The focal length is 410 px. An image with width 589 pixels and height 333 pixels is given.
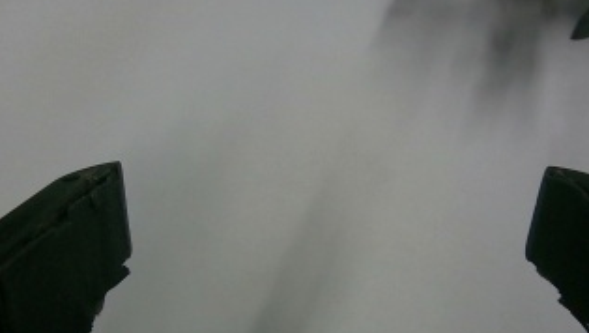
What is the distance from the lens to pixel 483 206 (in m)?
0.24

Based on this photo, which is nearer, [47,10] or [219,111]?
[219,111]

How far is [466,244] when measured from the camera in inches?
9.01

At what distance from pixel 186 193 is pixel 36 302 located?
0.534 ft

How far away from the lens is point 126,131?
0.781 ft

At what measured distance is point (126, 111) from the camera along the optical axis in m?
0.24

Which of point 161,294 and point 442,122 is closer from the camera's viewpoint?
point 161,294

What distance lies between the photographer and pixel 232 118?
251 millimetres

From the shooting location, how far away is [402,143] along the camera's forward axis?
257 millimetres

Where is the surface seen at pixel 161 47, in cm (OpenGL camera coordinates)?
(-8.9, 8.0, -27.2)

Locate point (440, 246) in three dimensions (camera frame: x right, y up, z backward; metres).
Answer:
(0.081, -0.044, -0.227)

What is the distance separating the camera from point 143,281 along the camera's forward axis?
0.20 meters

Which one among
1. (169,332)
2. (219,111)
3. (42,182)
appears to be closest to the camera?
(169,332)

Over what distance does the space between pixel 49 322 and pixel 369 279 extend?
0.17 m

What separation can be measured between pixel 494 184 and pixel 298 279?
137mm

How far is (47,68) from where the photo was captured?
10.01 inches

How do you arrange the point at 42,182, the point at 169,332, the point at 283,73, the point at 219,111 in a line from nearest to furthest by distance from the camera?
the point at 169,332 → the point at 42,182 → the point at 219,111 → the point at 283,73

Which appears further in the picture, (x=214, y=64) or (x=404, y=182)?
(x=214, y=64)

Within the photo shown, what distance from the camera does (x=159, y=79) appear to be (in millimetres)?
259

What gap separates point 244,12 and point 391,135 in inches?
5.56

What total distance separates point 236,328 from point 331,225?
0.239 ft

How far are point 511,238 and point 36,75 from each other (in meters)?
0.30

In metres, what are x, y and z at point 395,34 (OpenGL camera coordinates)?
(0.075, 0.099, -0.303)
